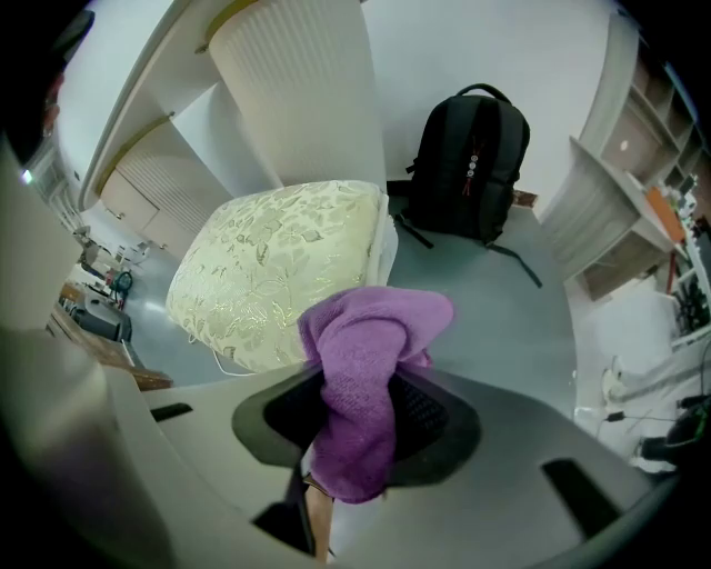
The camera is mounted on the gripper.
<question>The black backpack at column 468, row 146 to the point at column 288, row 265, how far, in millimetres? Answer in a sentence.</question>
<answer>In the real scene, the black backpack at column 468, row 146 and the point at column 288, row 265 are separated by 550 millimetres, point to point.</answer>
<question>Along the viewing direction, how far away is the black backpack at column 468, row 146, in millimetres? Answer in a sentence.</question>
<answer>The distance from the camera to the black backpack at column 468, row 146 is 337 millimetres.</answer>
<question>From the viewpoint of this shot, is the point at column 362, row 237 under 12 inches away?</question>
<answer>Yes</answer>
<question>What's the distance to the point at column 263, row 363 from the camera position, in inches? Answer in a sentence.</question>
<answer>The point at column 263, row 363 sits 4.5 inches from the camera.</answer>
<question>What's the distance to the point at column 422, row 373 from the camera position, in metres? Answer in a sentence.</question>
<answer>Looking through the camera, the point at column 422, row 373 is about 0.077 metres away.</answer>
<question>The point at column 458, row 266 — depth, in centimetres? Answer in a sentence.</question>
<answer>The range from the camera to the point at column 458, row 266 is 55.4 centimetres.</answer>
